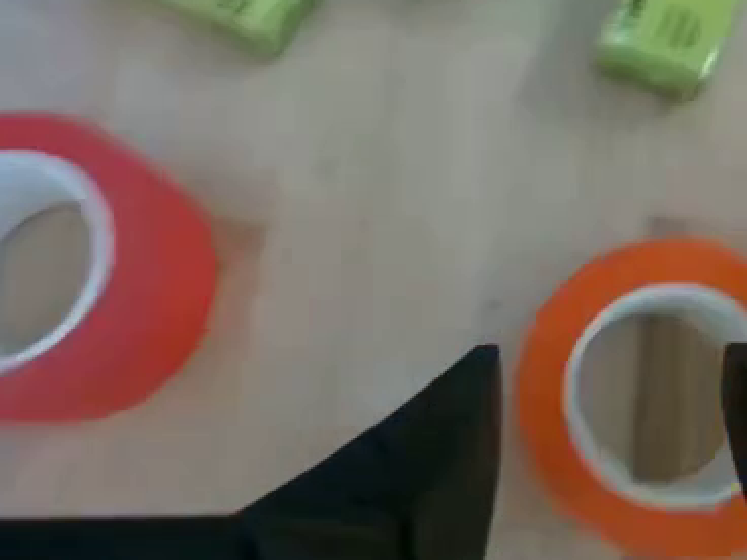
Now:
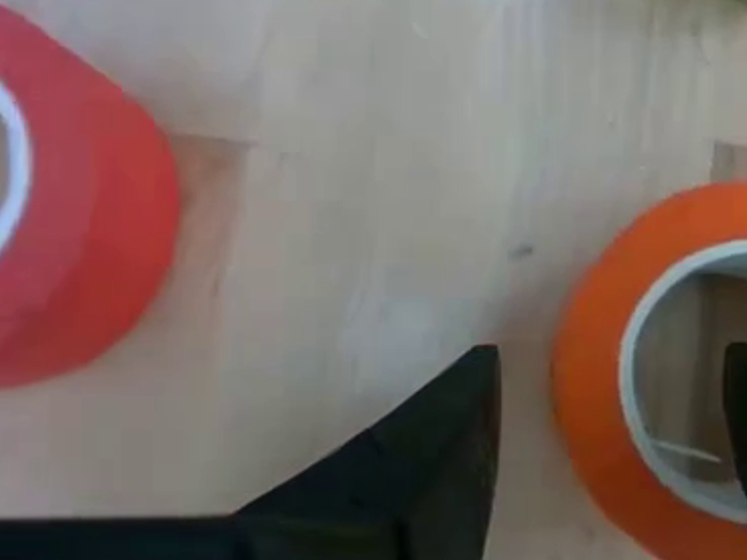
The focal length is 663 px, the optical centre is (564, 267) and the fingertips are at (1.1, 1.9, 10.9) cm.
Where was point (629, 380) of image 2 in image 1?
[575, 401]
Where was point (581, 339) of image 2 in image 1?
[534, 369]
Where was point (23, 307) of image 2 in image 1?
[101, 353]
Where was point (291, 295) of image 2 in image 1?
[305, 345]
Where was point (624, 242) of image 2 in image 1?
[570, 287]
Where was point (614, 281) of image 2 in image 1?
[561, 318]
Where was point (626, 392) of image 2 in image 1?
[573, 411]
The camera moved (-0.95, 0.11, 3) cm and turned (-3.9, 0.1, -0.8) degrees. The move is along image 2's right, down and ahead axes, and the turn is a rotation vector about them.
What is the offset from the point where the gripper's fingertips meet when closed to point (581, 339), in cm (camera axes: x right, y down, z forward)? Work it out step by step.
In image 1: (534, 369)
Lens distortion: small
With the camera's turn undone = (534, 369) rotated by (3.9, -0.1, 0.8) degrees = (532, 323)
Disparity in x = 532 - 581 = -49 px
Pixels from centre = 532 - 564 = -32 px
Depth = (focal length · move right - pixels from centre · move ahead) / disparity = (663 · (-0.95) - (-32) · 3) / (-49) = (-629.85 - (-96)) / (-49) = -533.85 / (-49) = 10.9 cm
Right of the camera = (x - centre x) · depth / focal length = (581 - 564) · 10.9 / 663 = 0.3 cm
Down from the camera = (y - centre y) · depth / focal length = (339 - 267) · 10.9 / 663 = 1.2 cm
Offset = (right, down, depth) - fingertips = (0.3, 1.2, 10.9) - (1.1, 1.9, 10.9) = (-0.8, -0.7, 0.0) cm
Would the fingertips close on that exact spot? yes
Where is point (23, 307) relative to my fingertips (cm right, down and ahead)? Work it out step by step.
In image 1: (101, 353)
Lens distortion: small
With the camera's turn undone = (101, 353) rotated by (3.9, -0.1, 0.8) degrees = (101, 301)
Disparity in x = 101 - 23 = 78 px
Pixels from centre = 101 - 564 = -463 px
Depth = (focal length · move right - pixels from centre · move ahead) / disparity = (663 · (-0.95) - (-463) · 3) / 78 = (-629.85 - (-1389)) / 78 = 759.15 / 78 = 9.7 cm
Right of the camera ≈ -8.1 cm
Down from the camera ≈ 0.6 cm
Offset = (right, down, depth) - fingertips = (-8.1, 0.6, 9.7) - (1.1, 1.9, 10.9) = (-9.2, -1.3, -1.2) cm
Would the fingertips close on that exact spot? no
